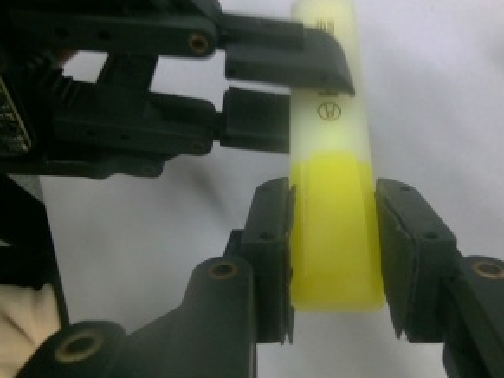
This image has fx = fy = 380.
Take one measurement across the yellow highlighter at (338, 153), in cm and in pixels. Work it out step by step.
Real size ≈ 1.9 cm
Endpoints: (291, 154), (369, 153)
Size in the image = √((369 − 291)² + (154 − 153)²) = 78 px
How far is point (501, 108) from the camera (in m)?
0.170
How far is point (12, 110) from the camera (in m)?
0.106
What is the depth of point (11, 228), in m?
0.386
